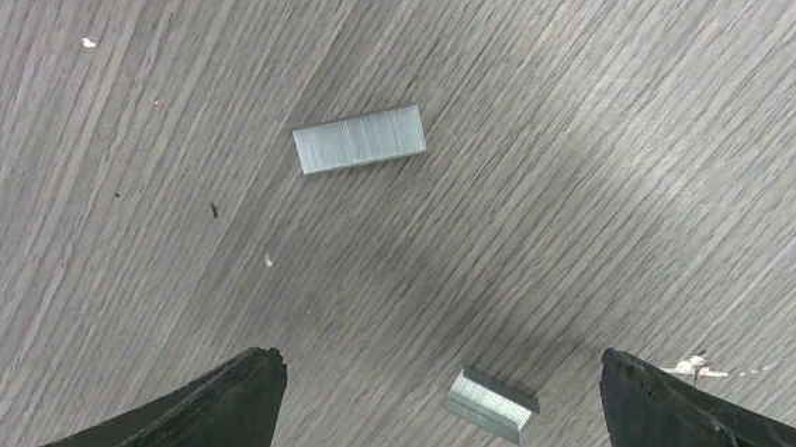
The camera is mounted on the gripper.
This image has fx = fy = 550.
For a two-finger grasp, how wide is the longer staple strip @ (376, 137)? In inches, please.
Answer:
0.5 in.
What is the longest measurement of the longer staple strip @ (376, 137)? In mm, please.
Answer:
34 mm.
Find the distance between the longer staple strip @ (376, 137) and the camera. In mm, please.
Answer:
143 mm.
